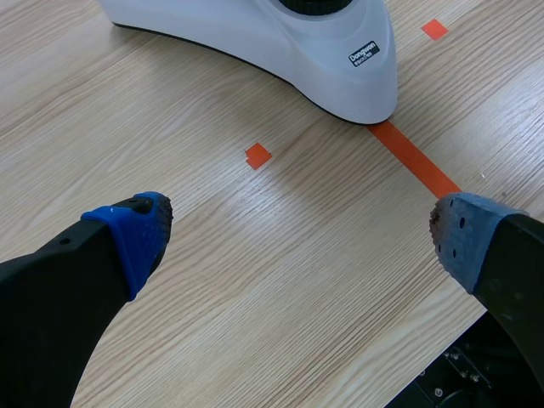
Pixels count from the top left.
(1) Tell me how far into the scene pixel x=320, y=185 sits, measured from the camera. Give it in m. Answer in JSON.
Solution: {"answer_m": 0.278}
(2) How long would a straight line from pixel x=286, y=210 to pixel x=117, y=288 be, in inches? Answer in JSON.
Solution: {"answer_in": 7.5}
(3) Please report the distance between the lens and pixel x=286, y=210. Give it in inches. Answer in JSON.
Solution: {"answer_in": 10.8}
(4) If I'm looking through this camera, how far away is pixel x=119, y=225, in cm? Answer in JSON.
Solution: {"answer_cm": 8.9}
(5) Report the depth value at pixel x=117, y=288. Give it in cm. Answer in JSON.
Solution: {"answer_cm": 9.1}
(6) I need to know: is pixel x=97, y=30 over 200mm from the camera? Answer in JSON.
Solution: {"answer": true}
